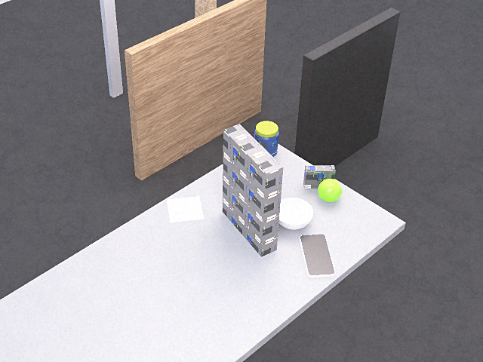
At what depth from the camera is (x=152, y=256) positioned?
2.128 meters

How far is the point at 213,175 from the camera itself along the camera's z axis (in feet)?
7.852

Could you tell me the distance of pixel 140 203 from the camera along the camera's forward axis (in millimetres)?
3561

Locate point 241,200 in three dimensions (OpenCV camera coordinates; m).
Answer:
(0.001, 0.053, 2.119)

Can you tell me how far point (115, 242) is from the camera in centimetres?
216.4

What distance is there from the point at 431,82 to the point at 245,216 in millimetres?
2581

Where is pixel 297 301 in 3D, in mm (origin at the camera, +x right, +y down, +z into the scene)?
(148, 317, 2019)

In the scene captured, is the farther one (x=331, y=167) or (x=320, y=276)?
(x=331, y=167)

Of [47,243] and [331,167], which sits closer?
[331,167]

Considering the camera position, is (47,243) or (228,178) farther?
(47,243)

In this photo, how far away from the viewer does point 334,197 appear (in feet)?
7.464

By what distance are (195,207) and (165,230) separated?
12.7cm

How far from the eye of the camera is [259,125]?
2.426 meters

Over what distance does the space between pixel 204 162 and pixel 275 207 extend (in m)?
1.786

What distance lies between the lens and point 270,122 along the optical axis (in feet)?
8.003

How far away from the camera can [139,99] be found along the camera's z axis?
3383 mm

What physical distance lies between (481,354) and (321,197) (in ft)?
3.767
